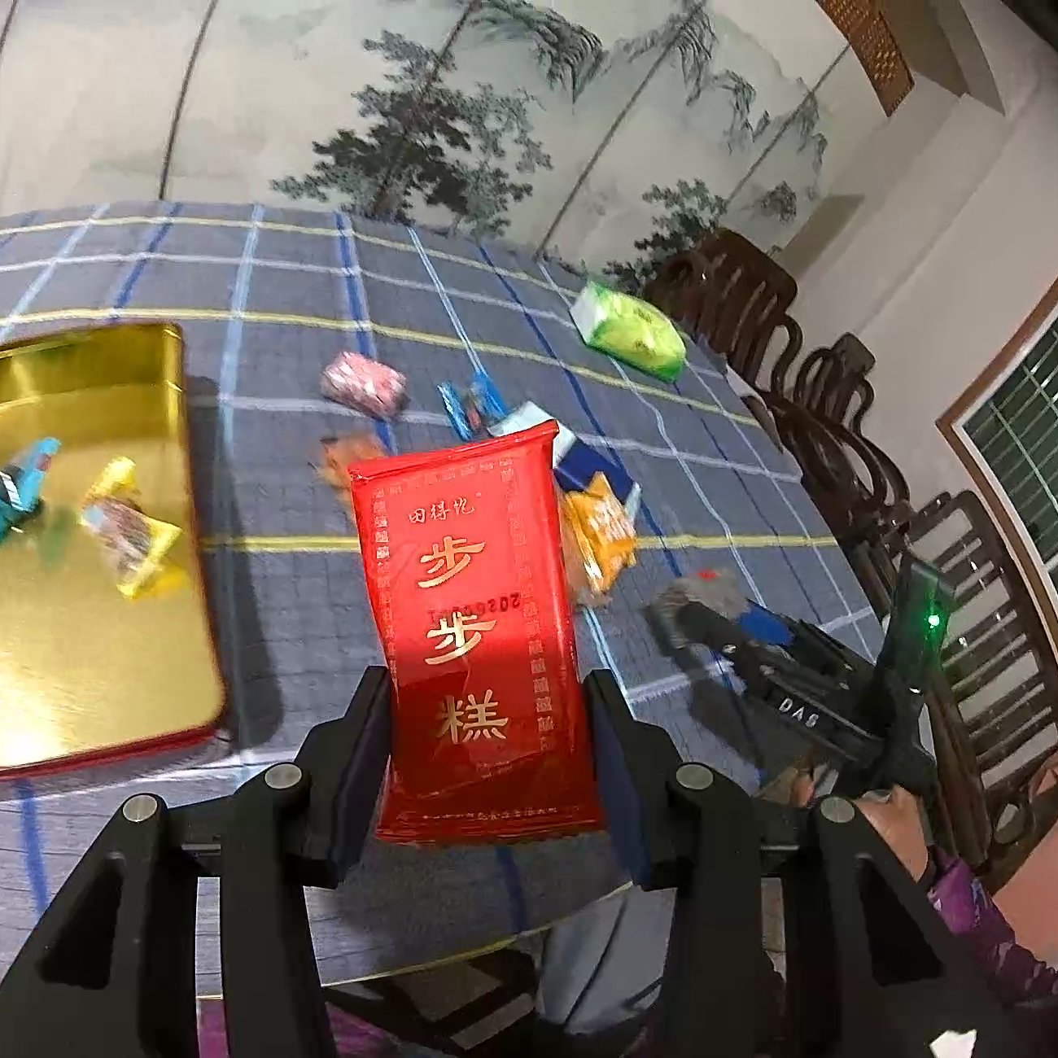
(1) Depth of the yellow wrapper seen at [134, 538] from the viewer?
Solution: I'd say 0.187 metres.
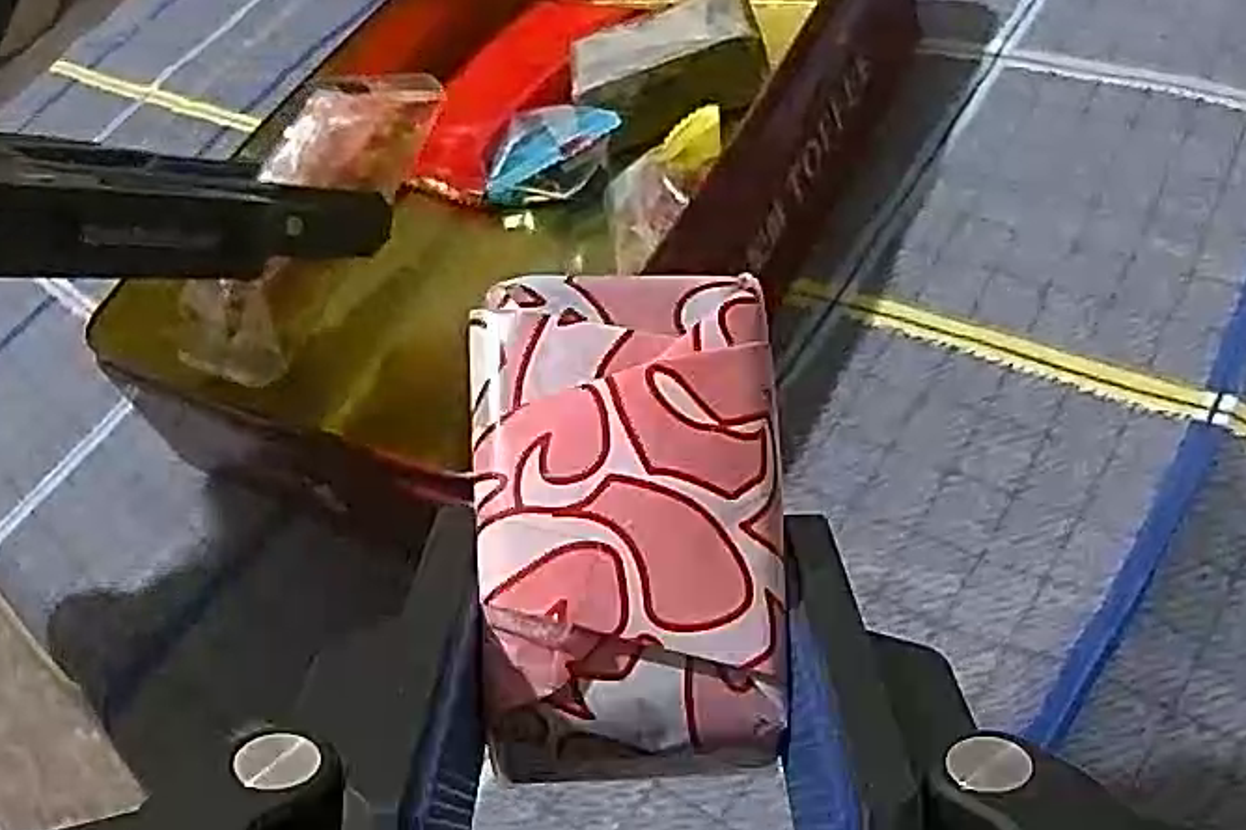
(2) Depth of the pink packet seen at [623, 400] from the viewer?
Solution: I'd say 0.113 metres.
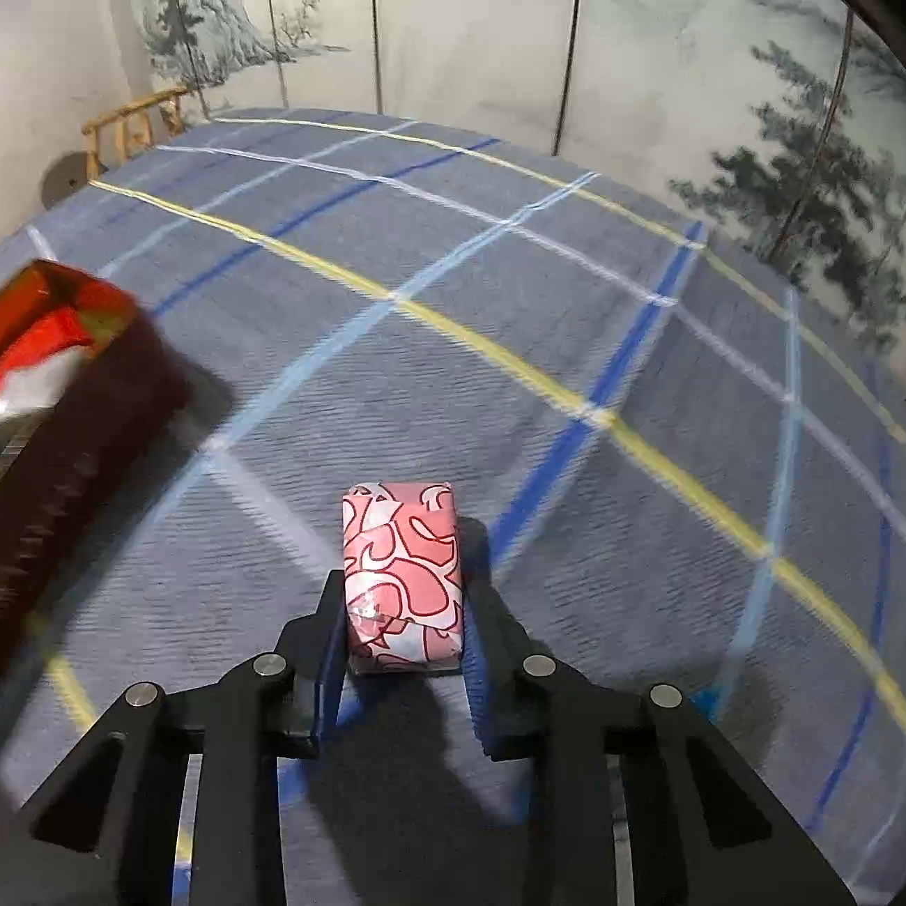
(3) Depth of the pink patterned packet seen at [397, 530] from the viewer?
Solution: I'd say 0.114 metres.
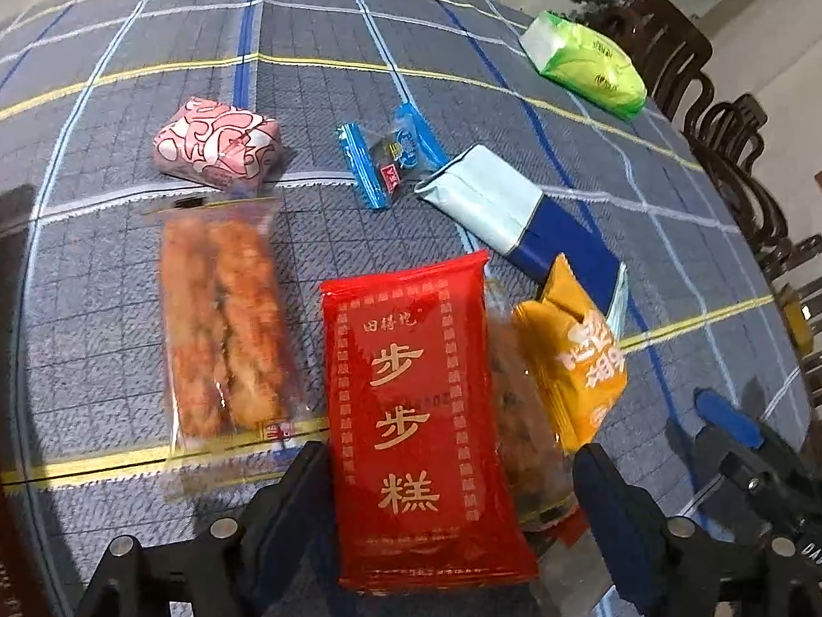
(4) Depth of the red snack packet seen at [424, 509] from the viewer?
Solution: I'd say 0.098 metres.
